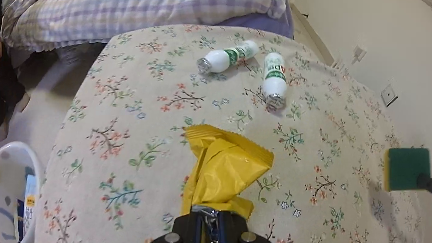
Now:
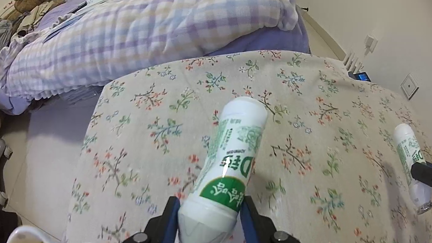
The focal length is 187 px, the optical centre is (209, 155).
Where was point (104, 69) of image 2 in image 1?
[112, 26]
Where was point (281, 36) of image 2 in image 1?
[270, 22]
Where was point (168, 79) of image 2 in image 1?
[170, 36]
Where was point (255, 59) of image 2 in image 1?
[242, 33]
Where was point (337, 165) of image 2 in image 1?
[299, 115]
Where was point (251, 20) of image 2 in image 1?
[245, 4]
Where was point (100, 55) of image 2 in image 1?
[111, 14]
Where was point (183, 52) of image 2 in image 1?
[185, 21]
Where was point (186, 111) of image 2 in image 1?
[180, 57]
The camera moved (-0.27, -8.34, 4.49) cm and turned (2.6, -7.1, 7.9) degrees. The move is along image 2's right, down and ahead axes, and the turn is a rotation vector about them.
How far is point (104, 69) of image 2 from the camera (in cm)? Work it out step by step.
In image 1: (112, 26)
Lens distortion: too large to triangulate
Depth by eye ≈ 36.9 cm
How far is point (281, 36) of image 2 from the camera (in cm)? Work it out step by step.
In image 1: (270, 22)
Lens distortion: too large to triangulate
Depth by eye ≈ 30.4 cm
